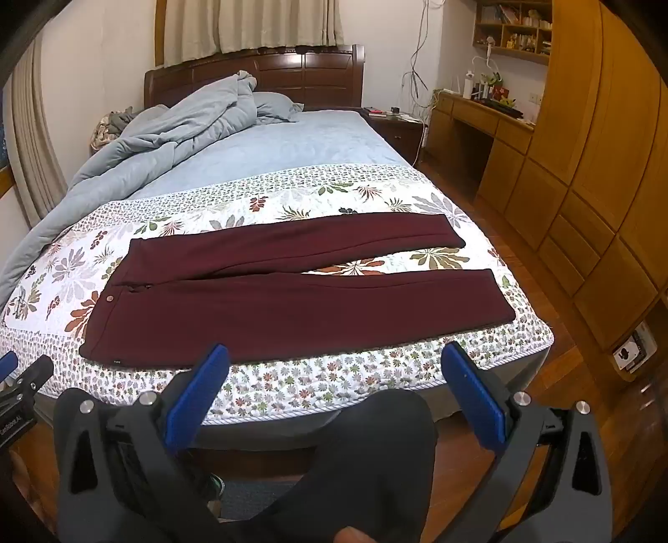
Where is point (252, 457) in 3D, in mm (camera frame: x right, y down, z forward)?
(-249, 547, 590)

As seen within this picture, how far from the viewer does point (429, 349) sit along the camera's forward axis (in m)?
0.38

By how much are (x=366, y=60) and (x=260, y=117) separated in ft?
3.52

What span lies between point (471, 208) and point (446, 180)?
0.42 m

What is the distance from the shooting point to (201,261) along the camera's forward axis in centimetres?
49.2

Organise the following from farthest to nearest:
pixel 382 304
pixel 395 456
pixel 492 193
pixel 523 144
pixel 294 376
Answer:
1. pixel 492 193
2. pixel 523 144
3. pixel 382 304
4. pixel 294 376
5. pixel 395 456

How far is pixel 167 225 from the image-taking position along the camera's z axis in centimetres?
64.2

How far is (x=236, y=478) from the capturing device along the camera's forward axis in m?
0.53

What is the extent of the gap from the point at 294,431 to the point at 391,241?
419 mm

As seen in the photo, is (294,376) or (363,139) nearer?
(294,376)

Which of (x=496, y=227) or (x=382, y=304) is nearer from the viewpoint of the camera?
(x=382, y=304)

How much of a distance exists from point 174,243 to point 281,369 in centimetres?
42.5

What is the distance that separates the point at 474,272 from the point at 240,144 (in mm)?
1177

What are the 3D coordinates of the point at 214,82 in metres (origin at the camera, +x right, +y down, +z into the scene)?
(-0.805, -1.262, 1.199)

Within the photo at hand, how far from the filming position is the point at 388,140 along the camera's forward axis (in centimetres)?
179.2

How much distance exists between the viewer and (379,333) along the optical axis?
39.2 centimetres

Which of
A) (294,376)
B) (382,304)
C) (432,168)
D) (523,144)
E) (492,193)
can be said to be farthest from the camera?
(432,168)

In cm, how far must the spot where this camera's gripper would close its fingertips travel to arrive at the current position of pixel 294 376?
26.2

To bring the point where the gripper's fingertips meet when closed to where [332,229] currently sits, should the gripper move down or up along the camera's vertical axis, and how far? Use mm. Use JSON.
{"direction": "up", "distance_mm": 137}

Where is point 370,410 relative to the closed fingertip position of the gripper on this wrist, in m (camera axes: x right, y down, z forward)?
(0.043, 0.140, 0.168)

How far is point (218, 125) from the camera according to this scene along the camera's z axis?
109.3cm

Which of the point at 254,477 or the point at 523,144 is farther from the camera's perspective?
the point at 523,144

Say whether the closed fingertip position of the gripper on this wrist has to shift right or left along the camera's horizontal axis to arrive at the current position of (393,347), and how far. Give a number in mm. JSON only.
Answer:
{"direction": "right", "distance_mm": 89}

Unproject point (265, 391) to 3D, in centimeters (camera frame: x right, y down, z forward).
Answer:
(-10.5, 17.3, 34.2)

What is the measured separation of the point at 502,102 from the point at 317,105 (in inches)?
64.45

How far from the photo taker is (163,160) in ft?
2.91

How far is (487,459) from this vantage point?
56.6 centimetres
